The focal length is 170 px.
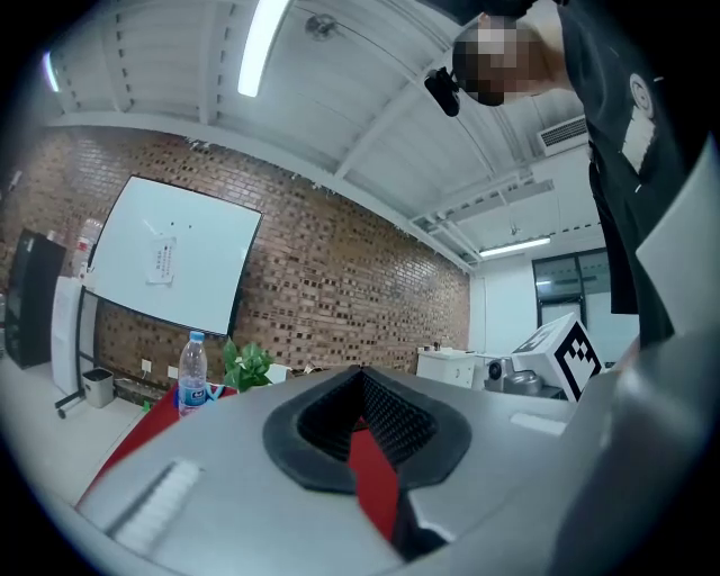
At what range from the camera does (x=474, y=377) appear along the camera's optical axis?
2.577 metres

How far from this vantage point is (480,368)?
254.7 cm

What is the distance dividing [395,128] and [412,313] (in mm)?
2197

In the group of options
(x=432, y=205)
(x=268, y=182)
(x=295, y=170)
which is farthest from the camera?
(x=432, y=205)

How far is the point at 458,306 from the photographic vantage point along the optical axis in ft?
9.844

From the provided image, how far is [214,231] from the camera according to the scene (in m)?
0.904

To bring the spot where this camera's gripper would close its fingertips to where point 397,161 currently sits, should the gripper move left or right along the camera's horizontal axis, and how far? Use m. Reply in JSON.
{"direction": "right", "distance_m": 0.430}

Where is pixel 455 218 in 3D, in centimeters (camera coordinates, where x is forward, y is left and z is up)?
(232.6, -145.8, 103.6)

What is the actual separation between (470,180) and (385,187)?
114.5 centimetres

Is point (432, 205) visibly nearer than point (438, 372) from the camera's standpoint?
No

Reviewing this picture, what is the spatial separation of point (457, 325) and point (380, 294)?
1.950 m

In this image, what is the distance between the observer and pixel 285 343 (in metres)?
1.357

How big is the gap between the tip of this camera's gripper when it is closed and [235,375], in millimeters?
430

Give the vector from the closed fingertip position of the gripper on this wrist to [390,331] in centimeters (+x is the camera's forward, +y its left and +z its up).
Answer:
(190.6, -36.4, -50.4)

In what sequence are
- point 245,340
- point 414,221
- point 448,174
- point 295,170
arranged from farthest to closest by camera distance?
point 414,221
point 448,174
point 295,170
point 245,340

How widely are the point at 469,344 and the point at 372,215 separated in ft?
10.446

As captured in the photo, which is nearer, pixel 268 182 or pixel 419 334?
pixel 268 182

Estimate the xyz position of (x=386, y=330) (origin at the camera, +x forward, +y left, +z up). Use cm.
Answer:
(197.6, -30.9, -53.1)

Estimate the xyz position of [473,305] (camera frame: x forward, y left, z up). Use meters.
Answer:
(3.273, -2.434, -0.426)

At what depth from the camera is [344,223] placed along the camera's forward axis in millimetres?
1845

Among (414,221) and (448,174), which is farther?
(414,221)

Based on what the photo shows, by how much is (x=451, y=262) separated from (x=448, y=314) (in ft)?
3.379

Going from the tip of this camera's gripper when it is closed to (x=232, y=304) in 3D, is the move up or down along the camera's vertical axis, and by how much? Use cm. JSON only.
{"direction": "down", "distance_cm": 6.6}

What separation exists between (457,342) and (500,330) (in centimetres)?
95.3

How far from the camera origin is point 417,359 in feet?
7.288

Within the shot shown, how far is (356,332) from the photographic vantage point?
175.1 cm

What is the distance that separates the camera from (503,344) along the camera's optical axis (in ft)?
8.597
